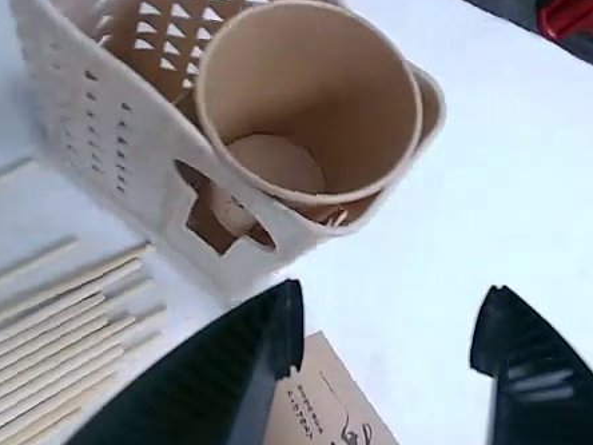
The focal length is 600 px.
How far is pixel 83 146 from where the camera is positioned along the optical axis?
0.282 m

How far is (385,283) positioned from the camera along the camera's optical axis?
346mm

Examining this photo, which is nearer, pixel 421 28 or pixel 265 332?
pixel 265 332

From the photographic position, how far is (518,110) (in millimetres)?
388

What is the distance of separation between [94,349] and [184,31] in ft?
0.531

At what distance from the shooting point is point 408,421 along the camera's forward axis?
0.333 metres

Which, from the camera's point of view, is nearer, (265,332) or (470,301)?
(265,332)

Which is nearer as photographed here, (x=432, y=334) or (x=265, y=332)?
(x=265, y=332)

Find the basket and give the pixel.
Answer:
(86, 90)

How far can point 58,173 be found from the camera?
0.327 meters

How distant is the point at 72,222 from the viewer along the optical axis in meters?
0.323

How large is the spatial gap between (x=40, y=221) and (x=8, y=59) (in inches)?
3.53

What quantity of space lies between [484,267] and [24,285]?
0.252 metres

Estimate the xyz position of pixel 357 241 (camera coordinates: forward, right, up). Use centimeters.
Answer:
(34.8, 3.5, -1.1)

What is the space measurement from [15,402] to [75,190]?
107 millimetres

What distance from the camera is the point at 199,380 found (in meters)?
0.102

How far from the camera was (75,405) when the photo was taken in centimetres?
30.8

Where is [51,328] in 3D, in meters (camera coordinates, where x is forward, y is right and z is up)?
(0.311, -0.120, -0.052)
